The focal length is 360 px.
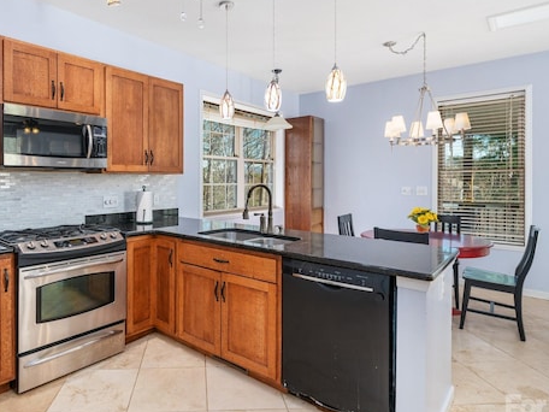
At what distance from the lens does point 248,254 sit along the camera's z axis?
2336mm

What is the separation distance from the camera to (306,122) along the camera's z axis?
17.7ft

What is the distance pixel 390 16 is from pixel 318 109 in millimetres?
2738

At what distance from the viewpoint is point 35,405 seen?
2.13m

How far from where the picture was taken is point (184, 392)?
7.65 feet

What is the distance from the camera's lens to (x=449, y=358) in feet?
7.61

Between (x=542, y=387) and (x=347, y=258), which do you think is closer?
(x=347, y=258)

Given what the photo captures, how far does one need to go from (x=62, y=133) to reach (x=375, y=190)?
4198 mm

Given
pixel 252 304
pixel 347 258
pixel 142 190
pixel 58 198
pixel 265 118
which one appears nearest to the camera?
pixel 347 258

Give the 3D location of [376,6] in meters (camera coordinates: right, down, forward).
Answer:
(0.83, -1.65, 2.90)

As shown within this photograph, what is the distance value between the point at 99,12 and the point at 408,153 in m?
4.12

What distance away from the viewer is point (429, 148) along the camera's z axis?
4922 mm

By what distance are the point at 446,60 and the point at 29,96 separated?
4448 mm

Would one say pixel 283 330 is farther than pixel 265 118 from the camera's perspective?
No

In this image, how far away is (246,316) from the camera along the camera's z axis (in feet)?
7.86

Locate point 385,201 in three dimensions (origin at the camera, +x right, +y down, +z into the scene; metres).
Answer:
(1.58, -0.08, 5.31)

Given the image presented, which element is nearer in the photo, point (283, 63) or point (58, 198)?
point (58, 198)

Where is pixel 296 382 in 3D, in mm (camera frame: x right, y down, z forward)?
(118, 1024, 2212)

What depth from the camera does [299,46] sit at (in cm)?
378

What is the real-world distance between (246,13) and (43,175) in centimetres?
219

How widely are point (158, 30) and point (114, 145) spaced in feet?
4.14

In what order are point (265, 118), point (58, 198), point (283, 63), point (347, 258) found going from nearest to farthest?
point (347, 258) → point (58, 198) → point (283, 63) → point (265, 118)

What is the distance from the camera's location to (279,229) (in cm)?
295
